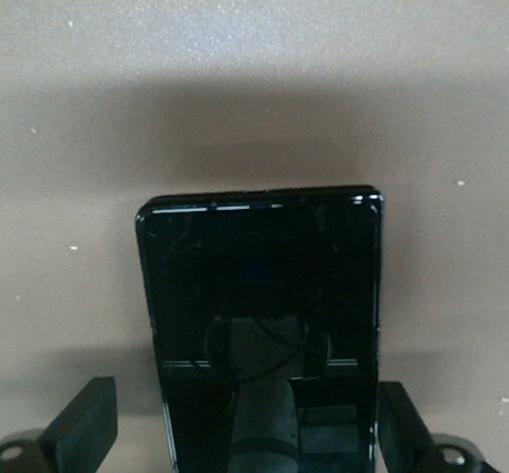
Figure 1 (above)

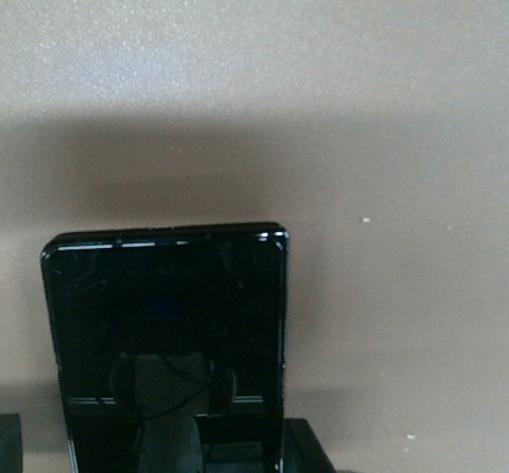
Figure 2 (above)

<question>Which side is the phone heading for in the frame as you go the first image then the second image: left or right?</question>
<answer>left</answer>
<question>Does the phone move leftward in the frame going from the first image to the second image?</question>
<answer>yes</answer>
